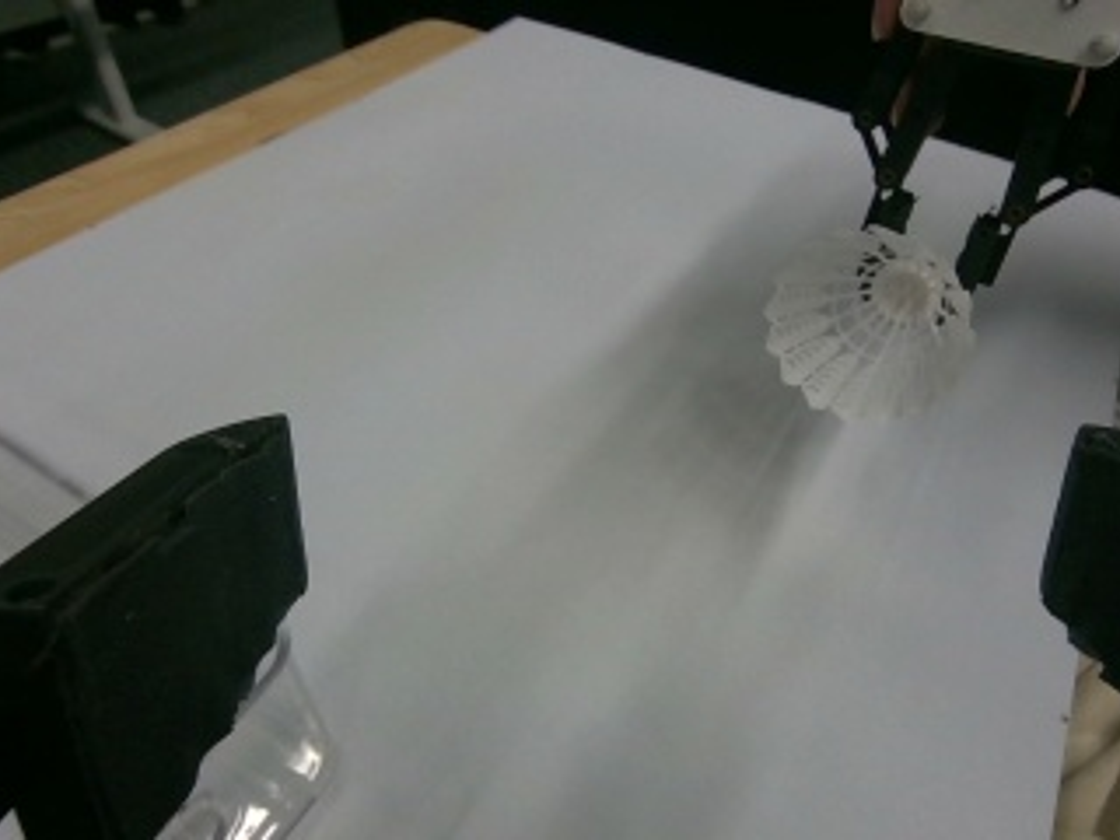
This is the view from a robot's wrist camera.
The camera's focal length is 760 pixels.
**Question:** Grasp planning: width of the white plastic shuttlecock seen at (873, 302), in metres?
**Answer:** 0.068 metres

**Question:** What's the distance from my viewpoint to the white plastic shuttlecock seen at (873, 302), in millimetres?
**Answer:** 262 millimetres

